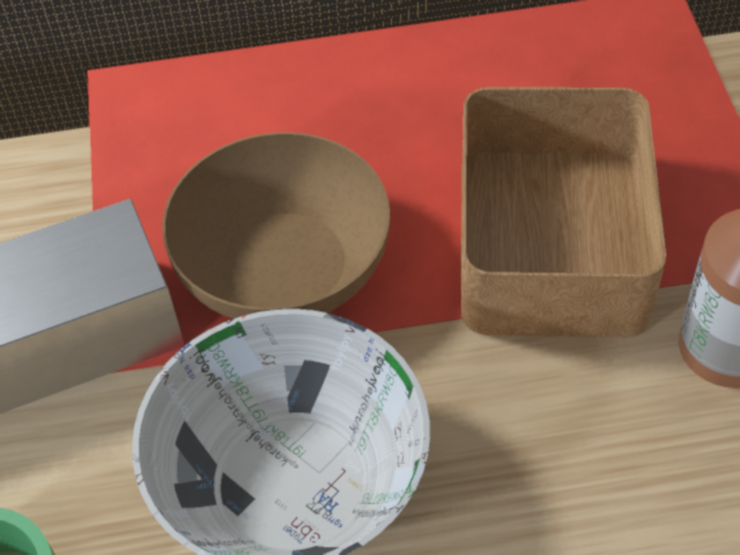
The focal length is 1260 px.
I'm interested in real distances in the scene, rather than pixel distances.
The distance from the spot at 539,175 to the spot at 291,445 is 286 mm.
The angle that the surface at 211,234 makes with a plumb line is 49°.
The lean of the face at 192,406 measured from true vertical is 31°.
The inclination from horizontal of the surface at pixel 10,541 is 90°.
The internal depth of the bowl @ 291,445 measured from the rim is 65 mm.
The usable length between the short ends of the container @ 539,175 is 163 mm.
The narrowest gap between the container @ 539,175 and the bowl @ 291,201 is 50 mm.
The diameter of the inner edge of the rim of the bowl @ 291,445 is 169 mm.
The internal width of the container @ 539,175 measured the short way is 126 mm.
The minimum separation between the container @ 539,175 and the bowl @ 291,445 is 78 mm.
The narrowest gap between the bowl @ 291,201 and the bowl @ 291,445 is 15 mm.
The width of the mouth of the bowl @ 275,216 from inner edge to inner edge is 152 mm.
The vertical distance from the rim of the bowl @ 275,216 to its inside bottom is 51 mm.
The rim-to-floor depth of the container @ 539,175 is 68 mm.
